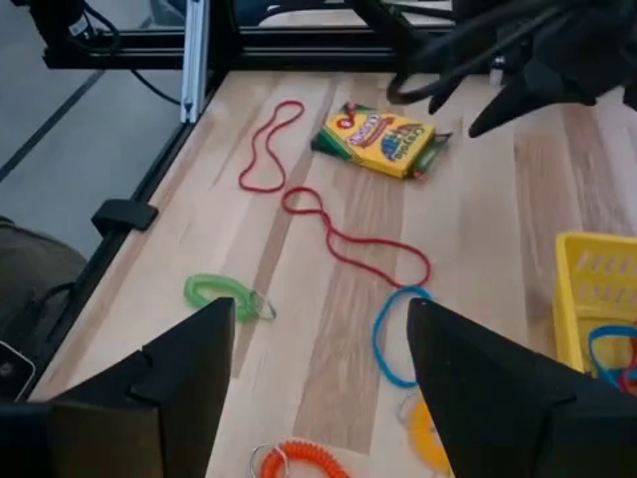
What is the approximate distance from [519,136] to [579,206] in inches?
3.64

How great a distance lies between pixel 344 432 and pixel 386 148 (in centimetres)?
24.7

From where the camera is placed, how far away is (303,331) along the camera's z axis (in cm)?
30.1

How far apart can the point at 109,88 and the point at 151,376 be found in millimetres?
2521

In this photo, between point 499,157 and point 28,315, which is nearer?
point 28,315

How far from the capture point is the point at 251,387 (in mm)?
277

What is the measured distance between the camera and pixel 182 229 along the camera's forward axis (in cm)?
37.0

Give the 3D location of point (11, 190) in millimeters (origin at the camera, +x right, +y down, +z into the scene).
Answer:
(-1312, -207, 1724)

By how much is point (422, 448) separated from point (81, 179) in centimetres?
184.8

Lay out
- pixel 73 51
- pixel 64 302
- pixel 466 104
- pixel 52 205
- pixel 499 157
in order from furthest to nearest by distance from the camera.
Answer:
pixel 52 205 > pixel 73 51 > pixel 466 104 > pixel 499 157 > pixel 64 302

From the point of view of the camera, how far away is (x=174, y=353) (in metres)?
0.071

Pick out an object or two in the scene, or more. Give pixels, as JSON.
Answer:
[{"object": "green ring", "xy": [220, 292]}, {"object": "orange ring", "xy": [300, 454]}, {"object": "blue ring", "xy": [394, 331]}]

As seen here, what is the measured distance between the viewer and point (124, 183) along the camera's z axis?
1685mm

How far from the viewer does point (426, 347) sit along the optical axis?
0.096 meters

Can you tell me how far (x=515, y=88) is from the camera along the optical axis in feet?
1.023

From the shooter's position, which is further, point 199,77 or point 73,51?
point 73,51

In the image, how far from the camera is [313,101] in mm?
476

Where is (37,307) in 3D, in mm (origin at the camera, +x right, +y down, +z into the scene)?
(-204, 50, 295)
